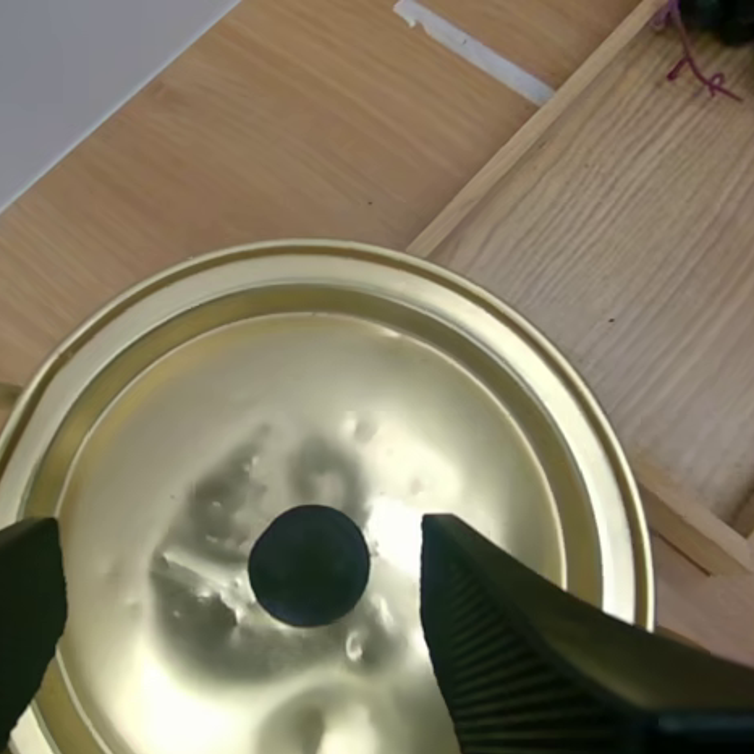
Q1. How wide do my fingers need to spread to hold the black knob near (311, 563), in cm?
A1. 2.9

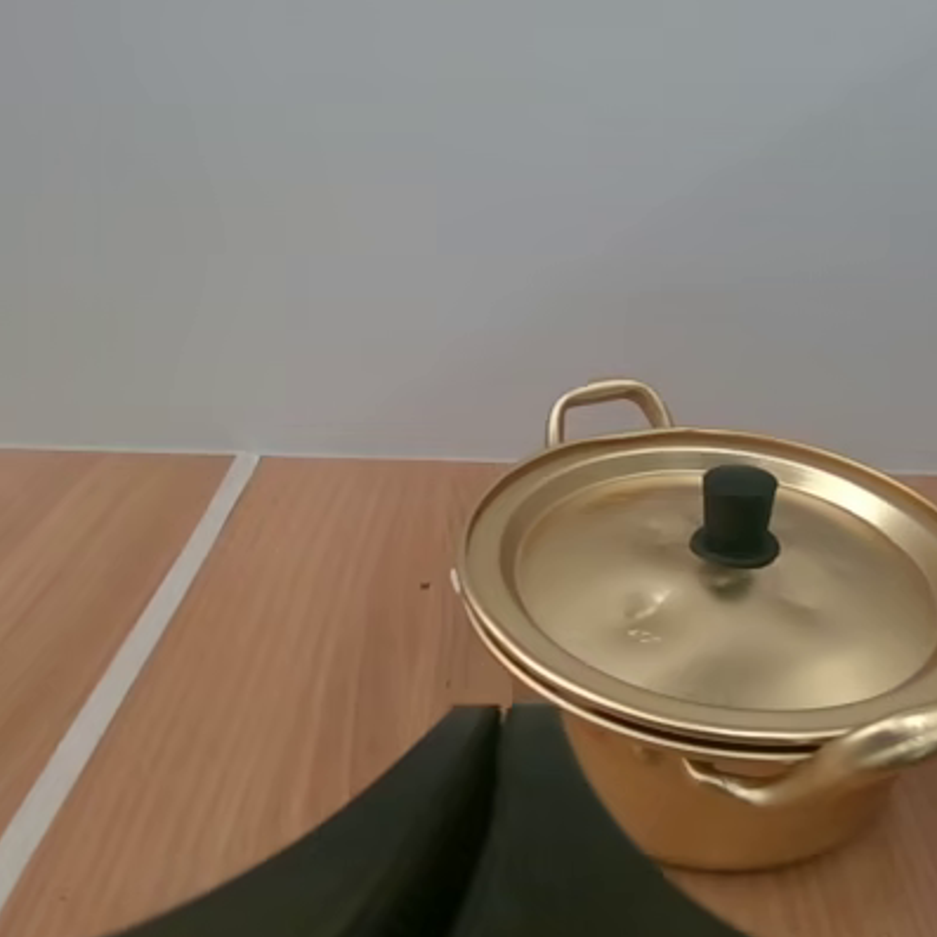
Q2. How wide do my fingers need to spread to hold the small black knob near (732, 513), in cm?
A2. 2.0

